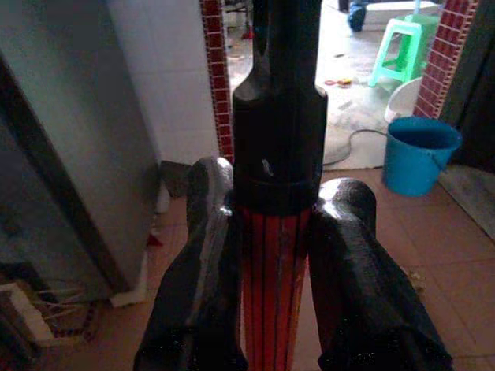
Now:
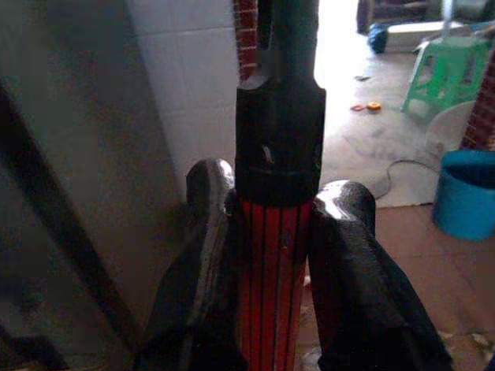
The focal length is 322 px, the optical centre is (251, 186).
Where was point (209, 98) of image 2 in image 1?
[177, 64]
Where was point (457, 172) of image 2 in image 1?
[404, 137]
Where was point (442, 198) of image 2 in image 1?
[390, 160]
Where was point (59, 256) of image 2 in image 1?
[38, 184]
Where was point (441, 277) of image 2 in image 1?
[381, 226]
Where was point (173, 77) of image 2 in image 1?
[143, 43]
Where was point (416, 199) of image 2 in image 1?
[370, 163]
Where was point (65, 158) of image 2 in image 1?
[40, 100]
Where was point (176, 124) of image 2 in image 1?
[148, 88]
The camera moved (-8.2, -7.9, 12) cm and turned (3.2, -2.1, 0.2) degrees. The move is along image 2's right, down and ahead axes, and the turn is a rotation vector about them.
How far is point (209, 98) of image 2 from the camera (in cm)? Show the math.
Match in image 1: (177, 64)
Lens distortion: small
Corrected for the turn = (177, 64) rotated by (-3.2, 2.1, -0.2) degrees = (190, 85)
Shift in x = 190 - 209 = -19 px
Pixels from centre = 190 - 251 = -61 px
Depth = (focal length * move right - pixels from centre * move ahead) / shift = (322 * (-8.2) - (-61) * 12) / (-19) = (-2640.4 - (-732)) / (-19) = -1908.4 / (-19) = 100.4 cm
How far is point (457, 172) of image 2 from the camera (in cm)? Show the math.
Match in image 1: (404, 137)
Lens distortion: small
Corrected for the turn = (404, 137) rotated by (-3.2, 2.1, -0.2) degrees = (417, 154)
Shift in x = 417 - 457 = -40 px
Pixels from centre = 417 - 251 = 166 px
Depth = (focal length * move right - pixels from centre * move ahead) / shift = (322 * (-8.2) - 166 * 12) / (-40) = (-2640.4 - 1992) / (-40) = -4632.4 / (-40) = 115.8 cm
